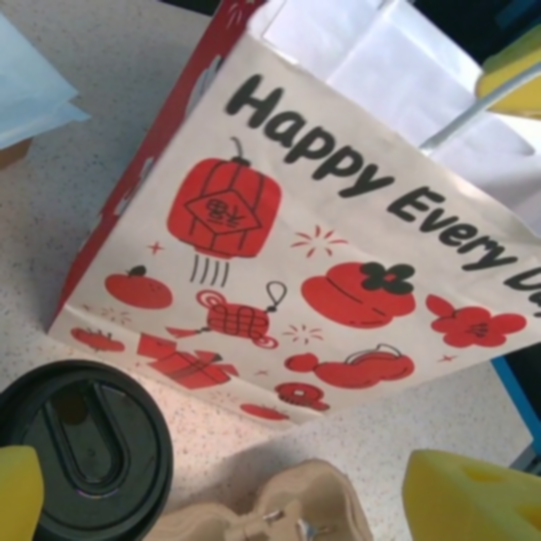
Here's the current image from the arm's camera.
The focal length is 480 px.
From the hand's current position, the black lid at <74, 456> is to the left.
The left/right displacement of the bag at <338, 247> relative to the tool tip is 50 millimeters to the right.
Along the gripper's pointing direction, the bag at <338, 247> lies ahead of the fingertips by 130 millimeters.
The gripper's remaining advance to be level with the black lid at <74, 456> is 80 millimeters.
